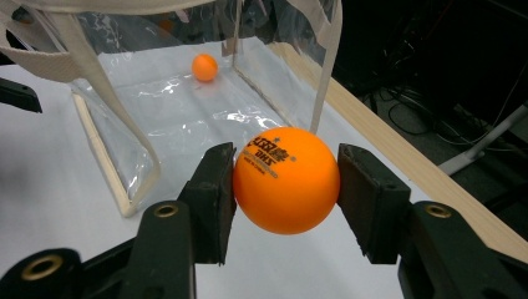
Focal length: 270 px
The real-world width of the orange ball at column 204, row 67 is close to 37 millimetres.
The bag at column 117, row 47 and the orange ball at column 204, row 67 sit about 138 millimetres from each other.
The orange ball at column 204, row 67 has a depth from the camera of 406 millimetres.
